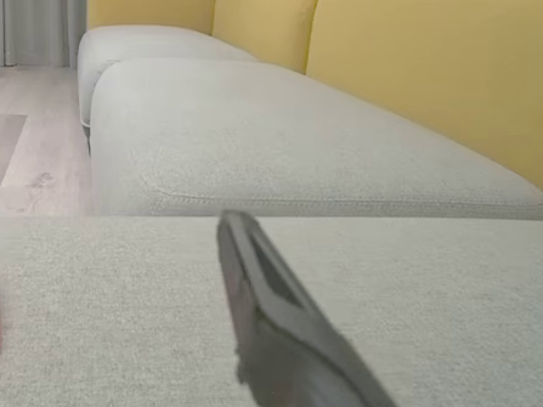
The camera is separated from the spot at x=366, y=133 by 99 cm.
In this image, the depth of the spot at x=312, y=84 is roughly 144 cm.
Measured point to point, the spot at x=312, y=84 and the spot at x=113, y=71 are 50 cm apart.
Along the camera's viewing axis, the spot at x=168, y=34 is 226 cm out.
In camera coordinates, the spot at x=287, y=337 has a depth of 9 cm.
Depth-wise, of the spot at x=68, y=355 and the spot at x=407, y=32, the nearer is the spot at x=68, y=355.
